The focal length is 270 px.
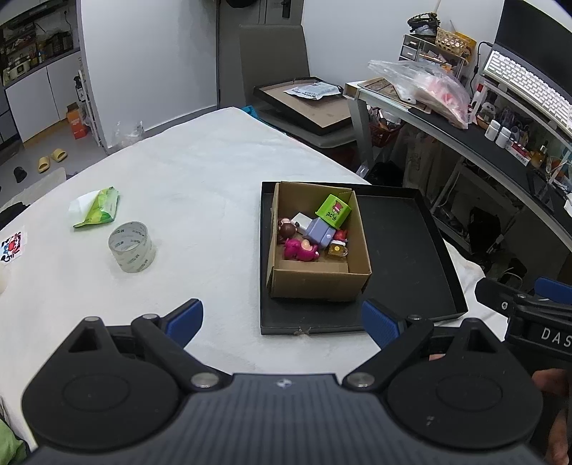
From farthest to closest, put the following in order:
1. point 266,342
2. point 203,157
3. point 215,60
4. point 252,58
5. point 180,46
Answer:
point 215,60 > point 180,46 > point 252,58 > point 203,157 > point 266,342

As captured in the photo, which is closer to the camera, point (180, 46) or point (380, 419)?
point (380, 419)

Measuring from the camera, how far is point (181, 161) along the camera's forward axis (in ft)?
2.154

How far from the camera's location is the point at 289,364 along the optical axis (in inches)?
14.23

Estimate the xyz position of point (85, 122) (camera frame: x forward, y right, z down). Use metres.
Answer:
(1.483, -1.531, -0.902)

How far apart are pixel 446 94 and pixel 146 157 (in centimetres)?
80.9

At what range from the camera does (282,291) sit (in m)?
0.403

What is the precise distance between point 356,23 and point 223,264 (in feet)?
3.470

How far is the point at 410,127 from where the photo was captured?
82.6cm

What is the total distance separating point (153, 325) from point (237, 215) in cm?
46.8

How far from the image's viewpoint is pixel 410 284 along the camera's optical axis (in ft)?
1.533

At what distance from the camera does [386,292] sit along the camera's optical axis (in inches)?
17.90

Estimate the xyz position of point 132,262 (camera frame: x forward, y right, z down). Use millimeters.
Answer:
(411, -265, 41)

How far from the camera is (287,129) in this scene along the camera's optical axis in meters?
0.848

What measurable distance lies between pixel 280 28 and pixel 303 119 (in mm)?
503

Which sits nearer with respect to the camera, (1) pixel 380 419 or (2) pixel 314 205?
(1) pixel 380 419

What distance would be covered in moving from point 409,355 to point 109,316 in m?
0.463

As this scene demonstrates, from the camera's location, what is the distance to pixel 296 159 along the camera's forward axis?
687 mm

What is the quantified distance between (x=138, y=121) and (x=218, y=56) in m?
0.683

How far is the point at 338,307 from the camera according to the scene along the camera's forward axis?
428 millimetres

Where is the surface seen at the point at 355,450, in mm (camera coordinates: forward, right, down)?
(37, 13, 40)

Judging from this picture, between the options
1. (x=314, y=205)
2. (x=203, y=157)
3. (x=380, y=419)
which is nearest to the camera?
(x=380, y=419)

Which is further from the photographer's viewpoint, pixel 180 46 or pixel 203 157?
pixel 180 46
